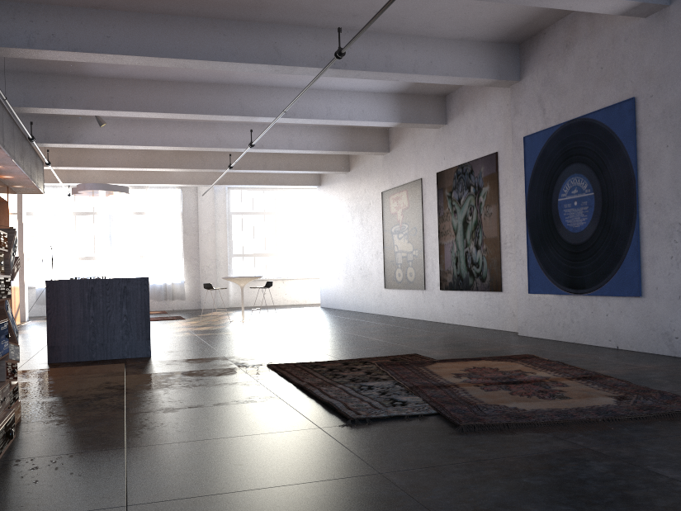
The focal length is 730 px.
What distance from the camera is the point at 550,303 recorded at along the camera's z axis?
9.23 meters

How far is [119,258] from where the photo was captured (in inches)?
863

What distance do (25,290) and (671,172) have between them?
16199mm

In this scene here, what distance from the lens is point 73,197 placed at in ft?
71.7

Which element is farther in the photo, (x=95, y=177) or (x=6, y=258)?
(x=95, y=177)

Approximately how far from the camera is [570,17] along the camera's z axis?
8689mm

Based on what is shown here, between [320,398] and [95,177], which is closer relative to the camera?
[320,398]

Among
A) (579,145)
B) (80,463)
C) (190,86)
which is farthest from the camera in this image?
(190,86)

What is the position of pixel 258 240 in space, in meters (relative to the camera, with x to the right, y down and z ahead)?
(-2.60, -0.47, 23.51)

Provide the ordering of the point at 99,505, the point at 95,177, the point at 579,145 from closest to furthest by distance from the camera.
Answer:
1. the point at 99,505
2. the point at 579,145
3. the point at 95,177

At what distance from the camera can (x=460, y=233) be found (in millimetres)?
12235

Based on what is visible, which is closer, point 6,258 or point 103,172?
point 6,258

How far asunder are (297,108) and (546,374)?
724 centimetres

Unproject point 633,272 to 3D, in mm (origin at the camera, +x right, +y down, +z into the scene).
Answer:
(3127, 175, 7641)

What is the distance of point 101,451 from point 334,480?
1.49m

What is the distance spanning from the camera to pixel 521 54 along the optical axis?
981 centimetres

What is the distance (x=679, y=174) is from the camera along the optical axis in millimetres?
6980

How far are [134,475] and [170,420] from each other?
1333mm

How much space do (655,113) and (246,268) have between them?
682 inches

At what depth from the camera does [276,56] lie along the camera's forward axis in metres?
8.92

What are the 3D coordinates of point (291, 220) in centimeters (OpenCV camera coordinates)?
(-157, -115, 2383)

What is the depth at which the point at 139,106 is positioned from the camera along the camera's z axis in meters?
11.3

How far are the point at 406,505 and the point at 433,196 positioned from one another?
10722 mm
